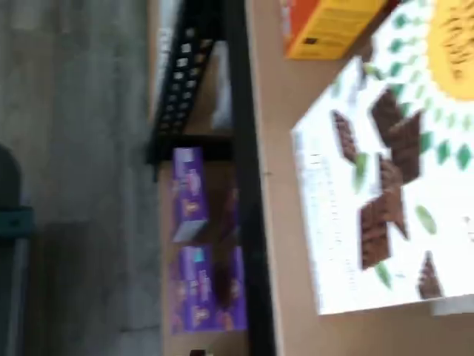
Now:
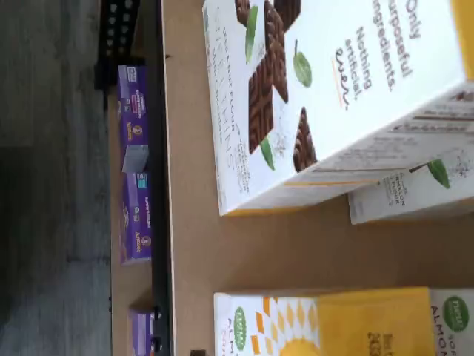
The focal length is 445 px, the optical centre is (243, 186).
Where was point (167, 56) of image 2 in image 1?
[268, 174]
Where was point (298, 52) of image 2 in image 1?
[420, 205]
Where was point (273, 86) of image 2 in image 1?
[389, 223]
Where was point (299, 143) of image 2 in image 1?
[424, 277]
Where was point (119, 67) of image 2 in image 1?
[176, 149]
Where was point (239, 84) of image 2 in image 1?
[346, 209]
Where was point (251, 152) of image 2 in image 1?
[363, 269]
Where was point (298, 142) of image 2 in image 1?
[423, 275]
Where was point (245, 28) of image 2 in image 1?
[353, 166]
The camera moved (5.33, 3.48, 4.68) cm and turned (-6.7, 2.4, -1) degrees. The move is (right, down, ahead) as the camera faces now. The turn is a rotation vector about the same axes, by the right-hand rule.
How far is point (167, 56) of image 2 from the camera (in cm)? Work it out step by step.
In image 1: (268, 174)
Lens distortion: small
Without the rotation = (268, 174) rotated by (6.7, -2.4, 1) degrees = (250, 122)
Shift in x = 250 - 167 = 83 px
Pixels from centre = 250 - 243 = 7 px
Depth = (focal length · move right - pixels from centre · move ahead) / shift = (445 · 5.33 - 7 · 4.68) / 83 = (2371.85 - 32.76) / 83 = 2339.09 / 83 = 28.2 cm
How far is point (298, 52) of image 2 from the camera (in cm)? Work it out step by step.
In image 1: (420, 205)
Lens distortion: small
Without the rotation = (420, 205) rotated by (6.7, -2.4, 1) degrees = (399, 156)
Shift in y = 156 - 52 = 104 px
Pixels from centre = 156 - 186 = -30 px
Depth = (focal length · move down - pixels from centre · move ahead) / shift = (445 · 3.48 - (-30) · 4.68) / 104 = (1548.6 - (-140.4)) / 104 = 1689 / 104 = 16.2 cm
